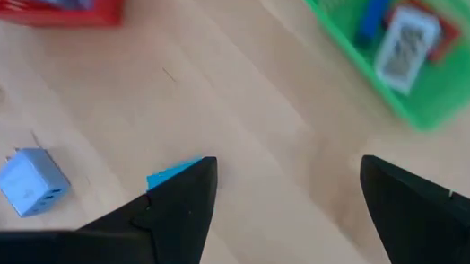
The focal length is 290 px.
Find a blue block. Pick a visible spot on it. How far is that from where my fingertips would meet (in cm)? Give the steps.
Where the fingertips would meet: pixel (293, 169), depth ≈ 10.9 cm
Blue block: pixel (31, 182), depth ≈ 29.1 cm
Ahead = object depth - fingertip depth = 29.1 - 10.9 = 18.2 cm
Right of the fingertips ≈ -24.7 cm
Down from the fingertips ≈ 4.6 cm
Distance = √(ahead² + right² + down²) = √(18.2² + (-24.7)² + 4.6²) = 31.0 cm
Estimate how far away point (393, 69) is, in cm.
25.8
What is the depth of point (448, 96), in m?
0.243
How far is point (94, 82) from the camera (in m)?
0.323
